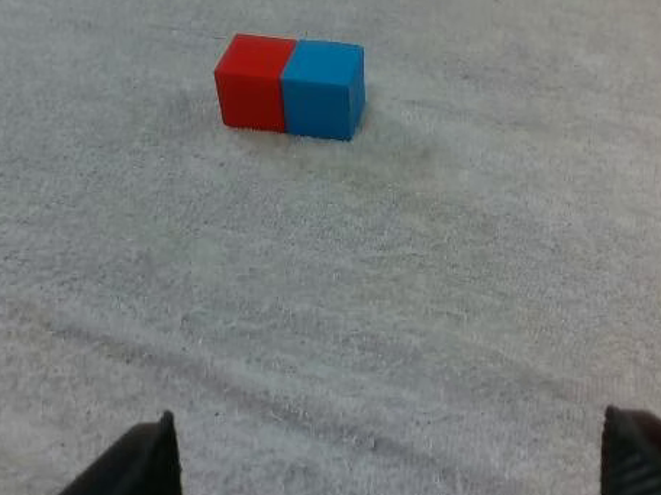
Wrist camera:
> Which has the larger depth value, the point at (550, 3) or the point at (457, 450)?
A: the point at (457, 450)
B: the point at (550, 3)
B
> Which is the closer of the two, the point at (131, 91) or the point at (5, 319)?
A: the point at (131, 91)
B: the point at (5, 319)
B
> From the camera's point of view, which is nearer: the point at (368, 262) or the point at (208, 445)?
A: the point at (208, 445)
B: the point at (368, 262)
A
